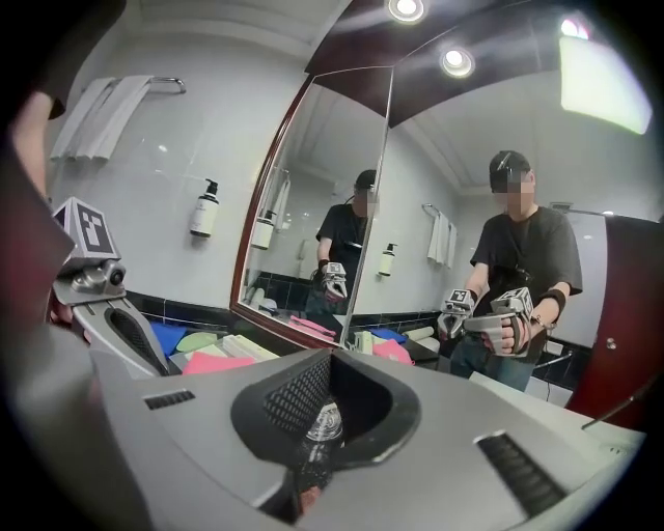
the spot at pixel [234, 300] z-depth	46.8cm
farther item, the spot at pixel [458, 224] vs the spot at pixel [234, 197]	the spot at pixel [458, 224]
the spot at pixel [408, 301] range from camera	98.9cm
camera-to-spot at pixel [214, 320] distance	45.3cm
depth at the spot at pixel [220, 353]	31.0cm
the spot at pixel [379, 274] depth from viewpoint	77.1cm
